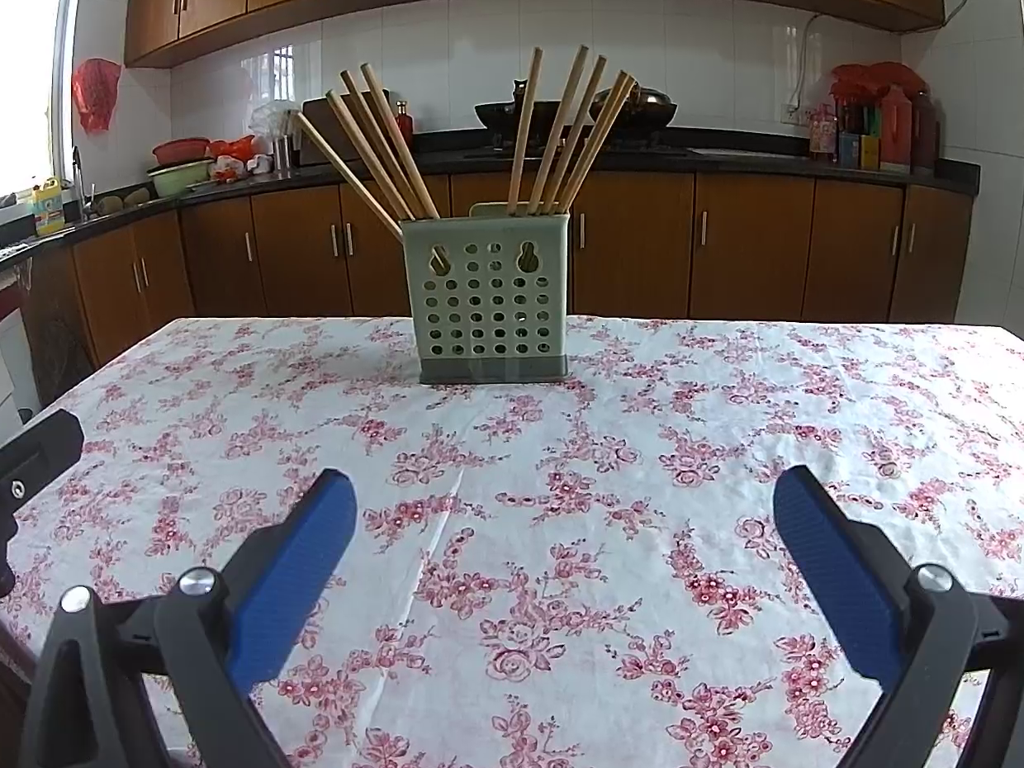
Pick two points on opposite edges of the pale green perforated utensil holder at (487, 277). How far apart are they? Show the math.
Physical size ≈ 12.6 cm
Edges: (409, 294), (565, 292)
Size in the image = sqrt((565 - 409)^2 + (294 - 292)^2) = 156 px
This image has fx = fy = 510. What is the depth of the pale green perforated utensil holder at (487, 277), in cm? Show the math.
Distance = focal length * physical size / size in the image = 510 * 12.6 / 156 = 41.2 cm
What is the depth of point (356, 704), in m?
0.16
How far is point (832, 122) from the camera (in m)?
1.76
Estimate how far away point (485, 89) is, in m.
1.86
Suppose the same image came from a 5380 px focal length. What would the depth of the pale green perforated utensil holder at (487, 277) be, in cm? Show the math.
Distance = focal length * physical size / size in the image = 5380 * 12.6 / 156 = 434.5 cm
